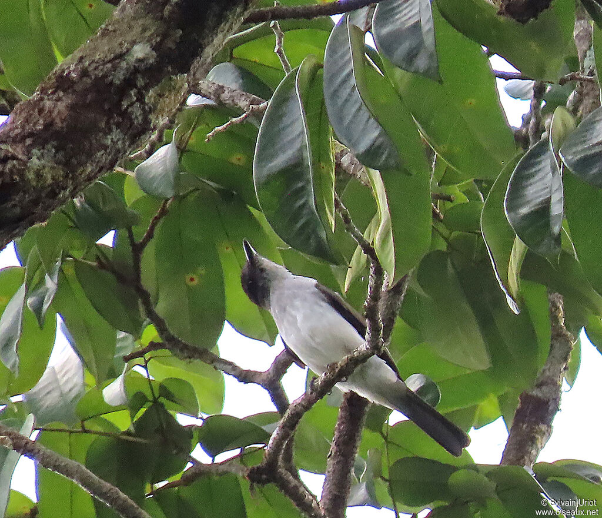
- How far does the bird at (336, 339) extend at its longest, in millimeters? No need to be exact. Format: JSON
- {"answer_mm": 160}
